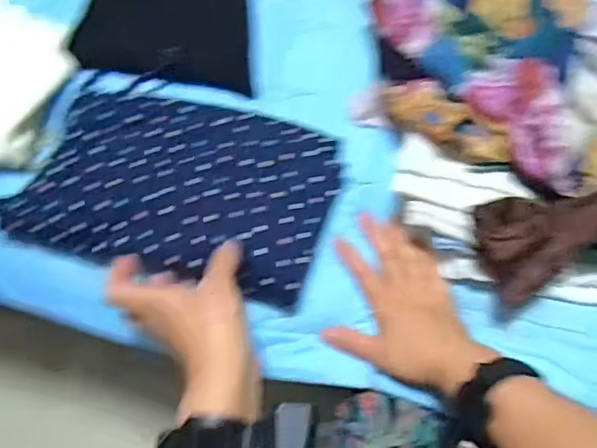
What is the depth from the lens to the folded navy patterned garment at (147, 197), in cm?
53.6
